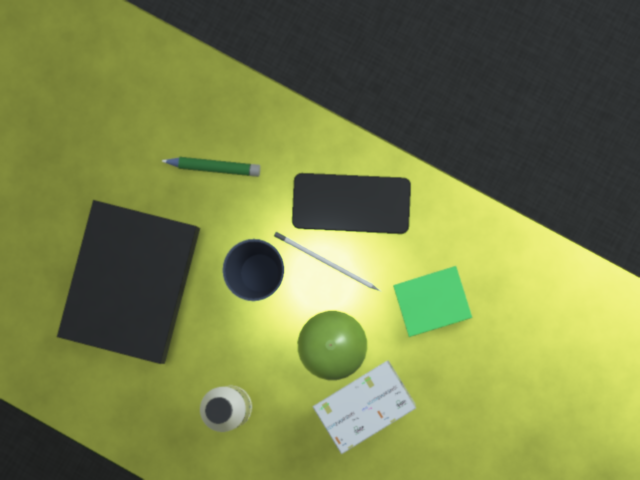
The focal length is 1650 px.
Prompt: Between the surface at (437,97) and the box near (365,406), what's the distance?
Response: 4 ft

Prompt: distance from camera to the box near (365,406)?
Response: 6 ft

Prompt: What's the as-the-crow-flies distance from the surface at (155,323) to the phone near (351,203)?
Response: 1 ft

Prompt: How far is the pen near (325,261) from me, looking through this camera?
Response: 7 ft

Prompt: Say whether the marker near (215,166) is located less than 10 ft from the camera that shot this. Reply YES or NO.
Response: YES

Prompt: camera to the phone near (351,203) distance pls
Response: 7 ft

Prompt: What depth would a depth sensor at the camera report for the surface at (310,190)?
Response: 7 ft

